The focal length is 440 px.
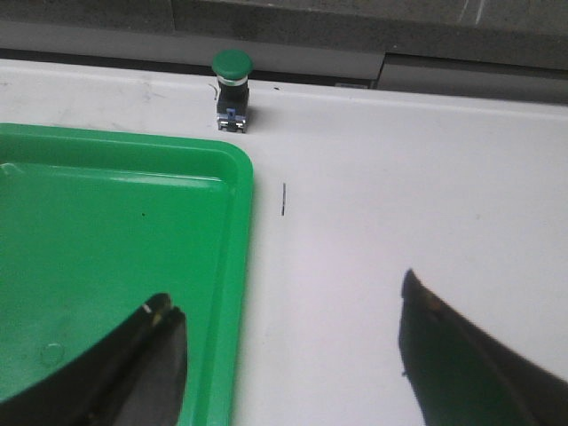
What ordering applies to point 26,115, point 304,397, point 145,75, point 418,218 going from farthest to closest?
point 145,75 > point 26,115 > point 418,218 > point 304,397

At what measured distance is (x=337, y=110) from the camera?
1.616ft

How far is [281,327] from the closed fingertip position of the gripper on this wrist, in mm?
234

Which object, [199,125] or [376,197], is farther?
[199,125]

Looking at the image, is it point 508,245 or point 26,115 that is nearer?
point 508,245

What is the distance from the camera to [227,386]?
0.939 ft

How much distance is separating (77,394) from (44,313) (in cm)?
30.6

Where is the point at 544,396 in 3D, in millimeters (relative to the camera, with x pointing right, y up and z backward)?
(39, -29, -66)

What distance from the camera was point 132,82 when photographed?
1.605ft

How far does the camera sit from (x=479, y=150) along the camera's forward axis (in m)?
0.474

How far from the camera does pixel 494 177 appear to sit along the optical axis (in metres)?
0.452

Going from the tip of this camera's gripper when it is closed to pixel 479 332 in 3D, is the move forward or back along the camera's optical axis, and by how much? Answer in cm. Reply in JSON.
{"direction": "back", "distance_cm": 2.9}

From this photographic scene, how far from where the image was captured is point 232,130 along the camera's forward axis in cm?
45.7

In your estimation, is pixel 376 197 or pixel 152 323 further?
pixel 376 197

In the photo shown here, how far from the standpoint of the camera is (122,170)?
1.356 feet

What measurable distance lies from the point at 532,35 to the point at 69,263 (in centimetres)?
48.4

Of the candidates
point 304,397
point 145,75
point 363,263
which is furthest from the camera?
point 145,75

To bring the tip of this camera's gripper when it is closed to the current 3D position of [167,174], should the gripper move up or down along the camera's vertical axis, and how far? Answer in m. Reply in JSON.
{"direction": "up", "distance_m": 0.059}

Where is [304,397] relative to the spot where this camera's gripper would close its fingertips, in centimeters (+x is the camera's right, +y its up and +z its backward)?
(1.4, -10.7, -19.7)

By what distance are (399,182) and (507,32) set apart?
18.4 centimetres

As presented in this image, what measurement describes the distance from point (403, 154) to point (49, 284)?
0.351 meters

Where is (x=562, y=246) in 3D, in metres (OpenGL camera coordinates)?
(0.260, -0.040, -0.408)

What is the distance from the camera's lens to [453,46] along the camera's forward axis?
457 mm

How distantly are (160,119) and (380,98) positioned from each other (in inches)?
9.80

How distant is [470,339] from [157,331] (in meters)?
0.064

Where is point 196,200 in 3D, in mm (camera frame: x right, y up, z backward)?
(-78, 2, -403)

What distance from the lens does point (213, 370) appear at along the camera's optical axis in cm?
29.1
